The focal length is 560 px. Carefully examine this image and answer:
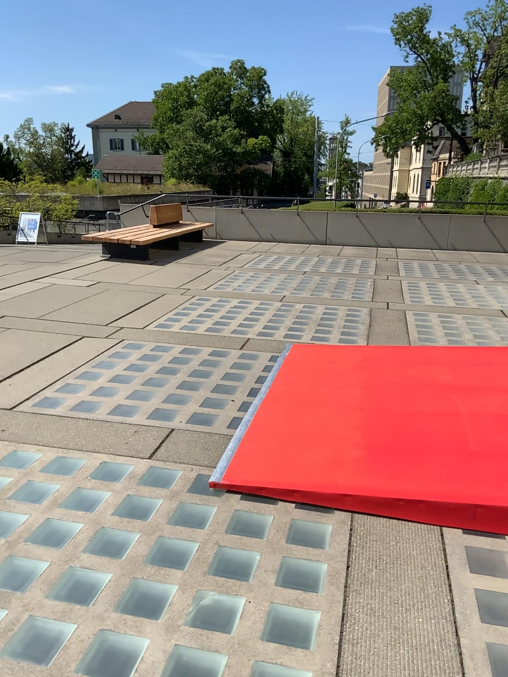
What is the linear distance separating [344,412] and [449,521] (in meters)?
1.16

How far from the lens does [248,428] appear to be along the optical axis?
135 inches

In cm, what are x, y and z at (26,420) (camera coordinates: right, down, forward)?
(-143, 57, 356)

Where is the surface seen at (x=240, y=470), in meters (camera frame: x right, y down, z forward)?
(-0.06, 0.73, 2.94)

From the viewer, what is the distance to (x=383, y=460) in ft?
9.63

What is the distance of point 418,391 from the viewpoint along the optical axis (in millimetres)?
3840

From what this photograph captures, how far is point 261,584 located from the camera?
2166 millimetres

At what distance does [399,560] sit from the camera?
2.31 m

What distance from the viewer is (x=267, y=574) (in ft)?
7.31

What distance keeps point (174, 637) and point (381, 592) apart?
0.78 metres

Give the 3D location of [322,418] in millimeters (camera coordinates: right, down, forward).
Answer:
(438, 544, 3523)

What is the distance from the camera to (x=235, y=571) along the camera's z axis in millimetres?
2256

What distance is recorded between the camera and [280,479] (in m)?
2.81

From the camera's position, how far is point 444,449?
3.01 metres

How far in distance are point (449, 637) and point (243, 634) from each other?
2.32 feet
